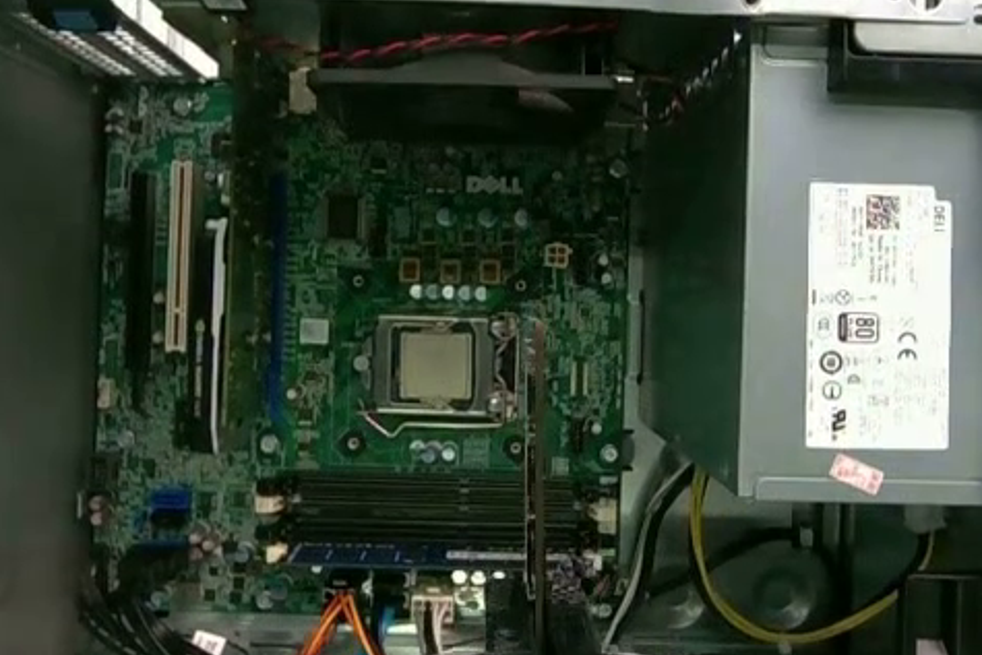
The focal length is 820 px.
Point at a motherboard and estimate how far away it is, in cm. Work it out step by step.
Position in the image: (346, 323)
Edges: (99, 341), (624, 366)
Apparent size = √((624 − 99)² + (366 − 341)²) = 526 px
Real size ≈ 24.2 cm
Depth = focal length × real size / apparent size = 820 × 24.2 / 526 = 37.7 cm
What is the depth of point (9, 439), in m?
0.31
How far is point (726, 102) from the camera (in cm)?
26.3
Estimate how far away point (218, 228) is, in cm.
31.2
